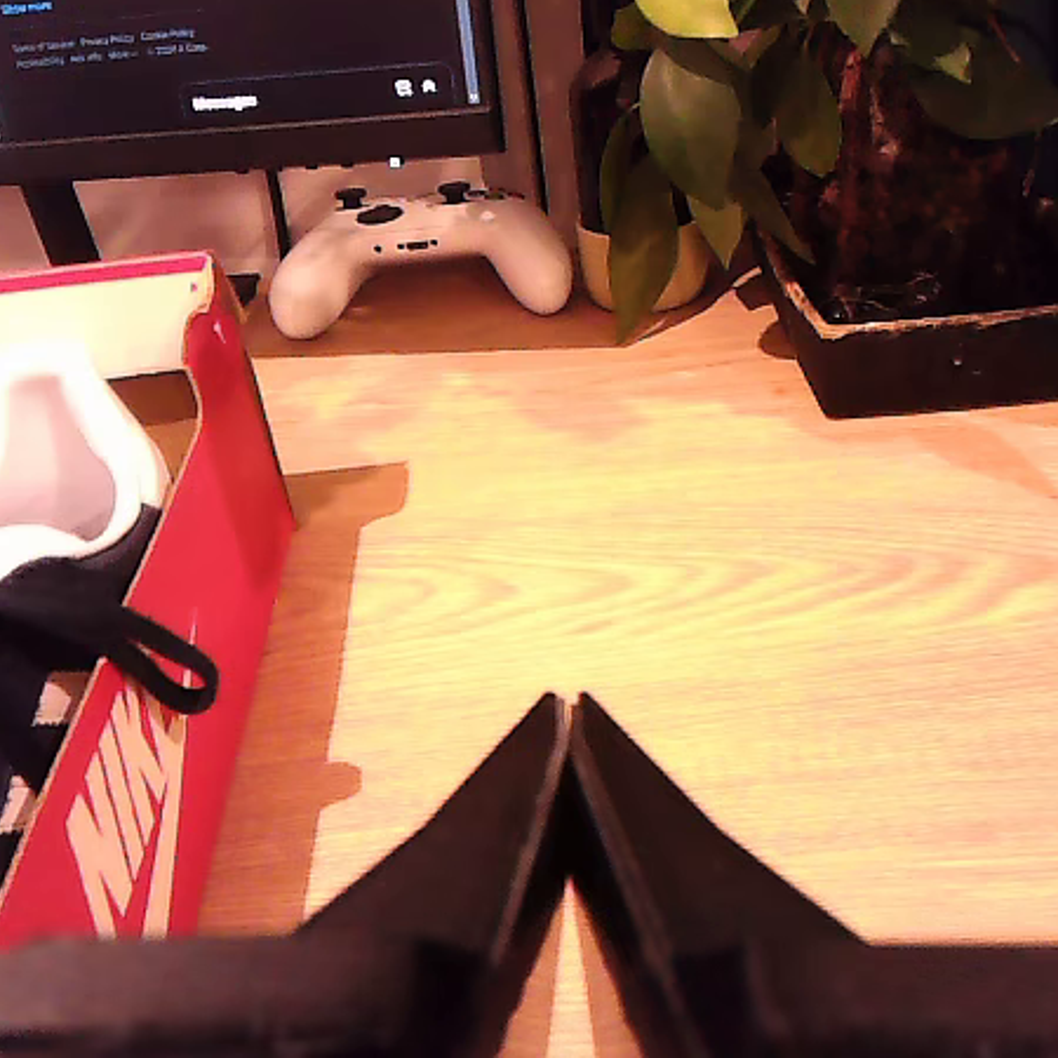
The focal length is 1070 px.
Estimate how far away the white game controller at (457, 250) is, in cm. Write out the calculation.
Real span ≈ 15.0 cm
Opposite edges: (278, 268), (561, 240)
Span in the image = √((561 − 278)² + (268 − 240)²) = 284 px
Depth = focal length × real span / span in the image = 1070 × 15.0 / 284 = 56.5 cm
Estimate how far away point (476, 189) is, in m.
0.583
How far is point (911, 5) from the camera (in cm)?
37.5
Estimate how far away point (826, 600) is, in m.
0.349
